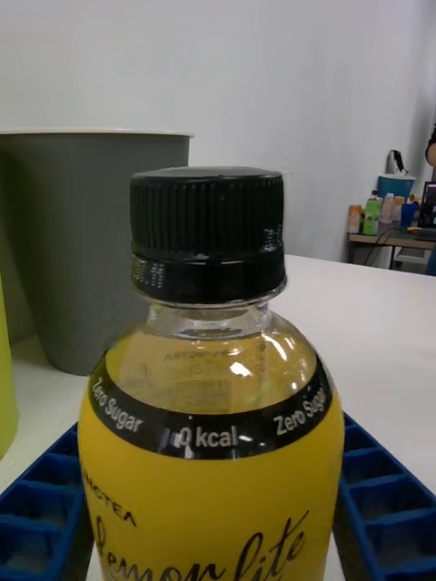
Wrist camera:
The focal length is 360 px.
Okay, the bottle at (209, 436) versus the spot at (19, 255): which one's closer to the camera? bottle at (209, 436)
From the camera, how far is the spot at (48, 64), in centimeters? 39.7
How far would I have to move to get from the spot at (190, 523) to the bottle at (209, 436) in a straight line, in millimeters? 19
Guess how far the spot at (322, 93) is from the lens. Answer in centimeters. 108.4
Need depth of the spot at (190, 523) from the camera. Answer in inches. 3.0
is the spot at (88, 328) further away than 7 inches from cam yep
